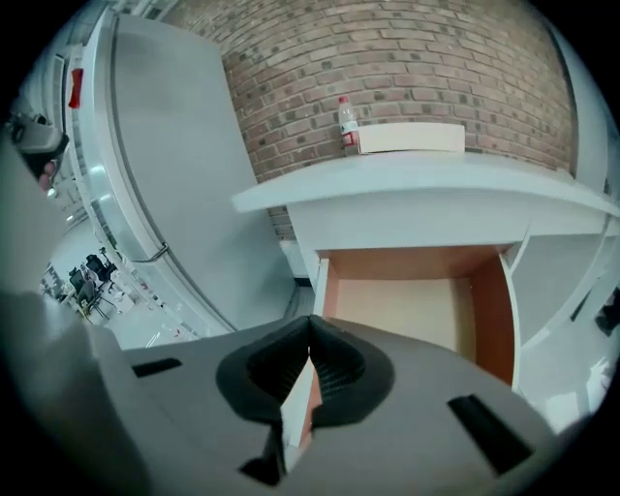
| camera range gap the spot at [225, 163] over the spot at [272, 339] | 0.408 m |
| the spot at [309, 284] distance to camera | 1.006 m |
| the spot at [392, 216] distance from lens | 0.135 m |
| the spot at [254, 186]-the spot at [345, 204] closer to camera | the spot at [345, 204] |
